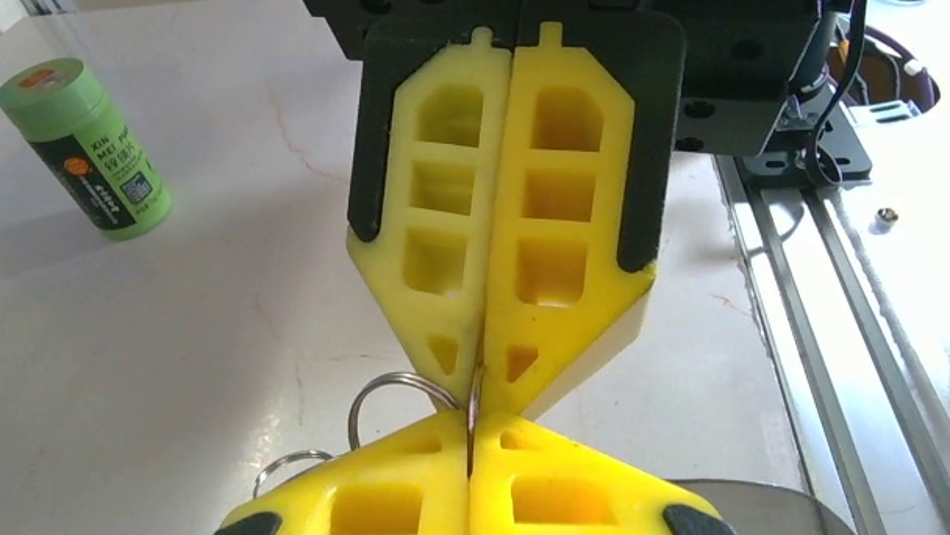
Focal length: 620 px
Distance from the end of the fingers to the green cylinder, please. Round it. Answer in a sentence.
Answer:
Measured from the fingertips, the green cylinder is 34 centimetres away.
